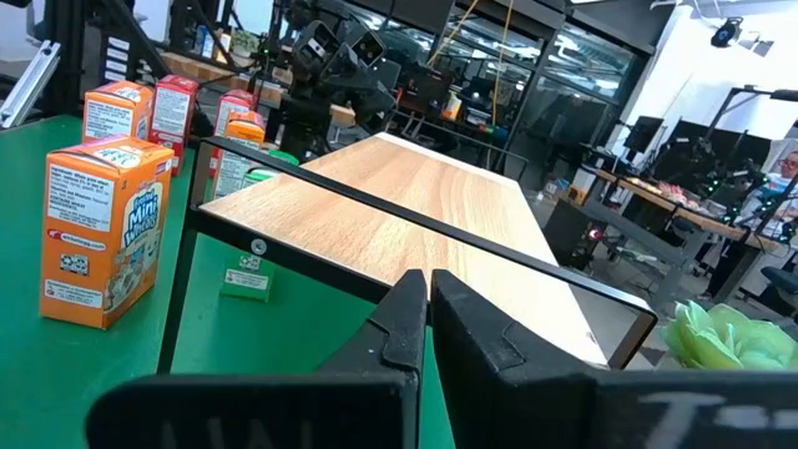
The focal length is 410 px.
How far is it, along the gripper's heading, from the fingertips to the green box at 247,282? Use inches. Number only. -> 8.7
How far do the fingertips need to slide left or right to match up with the orange cereal box at 245,129? Use inches. -> left 7.5
Relative to the gripper, how far over to the left or right is the green box at 247,282? Use inches. -> left 5.6
Compute the distance along the gripper's forward axis from the finger tips to the orange cereal box at 245,129. Use inches. Number only. -> 15.6
